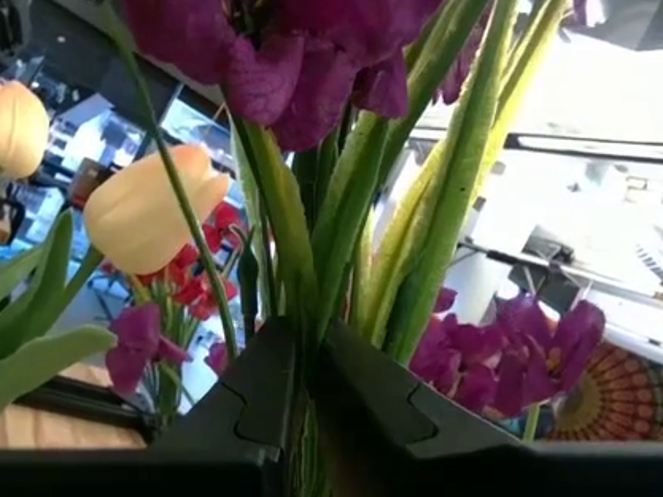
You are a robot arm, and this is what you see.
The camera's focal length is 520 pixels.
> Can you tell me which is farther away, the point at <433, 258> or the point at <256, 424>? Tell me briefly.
I think the point at <433, 258>.
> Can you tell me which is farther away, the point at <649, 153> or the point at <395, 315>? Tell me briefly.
I think the point at <649, 153>.
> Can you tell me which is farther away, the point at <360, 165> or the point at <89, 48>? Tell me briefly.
I think the point at <89, 48>.
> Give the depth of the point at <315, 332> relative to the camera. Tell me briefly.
Approximately 0.099 metres.
